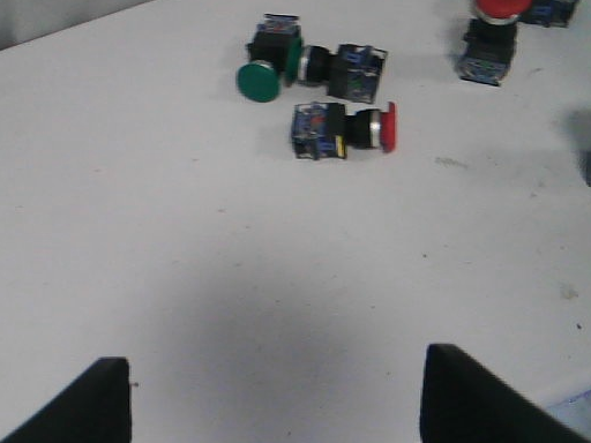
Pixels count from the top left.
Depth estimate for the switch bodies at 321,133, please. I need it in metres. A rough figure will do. 0.39 m.
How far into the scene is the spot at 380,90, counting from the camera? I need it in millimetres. 457 mm.
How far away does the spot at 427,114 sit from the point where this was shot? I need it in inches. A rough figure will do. 17 in.
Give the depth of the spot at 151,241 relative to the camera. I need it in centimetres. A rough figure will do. 41 cm.
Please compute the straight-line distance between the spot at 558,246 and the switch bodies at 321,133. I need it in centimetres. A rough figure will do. 17 cm.
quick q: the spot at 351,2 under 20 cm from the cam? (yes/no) No.
